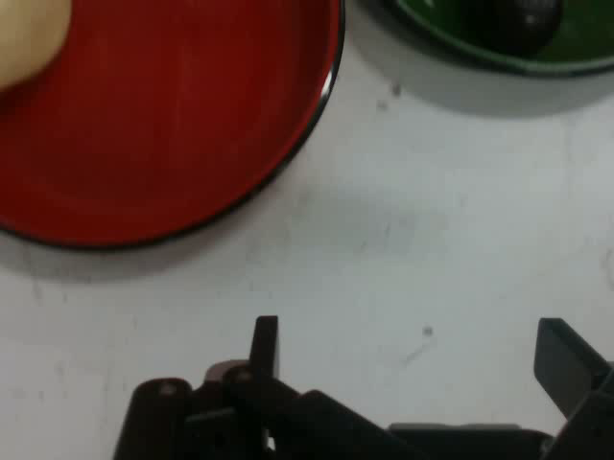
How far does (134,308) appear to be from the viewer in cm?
31.3

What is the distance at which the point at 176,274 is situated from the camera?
1.035 ft

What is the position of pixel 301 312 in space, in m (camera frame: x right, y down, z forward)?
(-0.003, 0.045, 0.309)

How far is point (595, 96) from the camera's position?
0.326 m

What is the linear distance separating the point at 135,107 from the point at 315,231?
0.408 feet

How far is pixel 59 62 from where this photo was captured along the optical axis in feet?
1.108

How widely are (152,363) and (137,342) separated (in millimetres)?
14

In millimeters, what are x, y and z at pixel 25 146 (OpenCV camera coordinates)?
(-156, -46, 324)

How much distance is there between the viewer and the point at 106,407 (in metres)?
0.303

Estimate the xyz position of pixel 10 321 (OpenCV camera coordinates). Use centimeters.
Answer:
(-16.0, 5.0, 31.4)

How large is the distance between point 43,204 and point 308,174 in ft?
0.465

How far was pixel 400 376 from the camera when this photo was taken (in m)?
0.301

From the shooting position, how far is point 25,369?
309 mm

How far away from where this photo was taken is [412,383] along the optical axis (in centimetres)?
30.0

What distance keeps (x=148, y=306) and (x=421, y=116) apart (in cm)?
18.4

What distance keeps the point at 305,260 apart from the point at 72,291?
127mm

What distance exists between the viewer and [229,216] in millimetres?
321

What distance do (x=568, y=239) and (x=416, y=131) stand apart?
99 millimetres
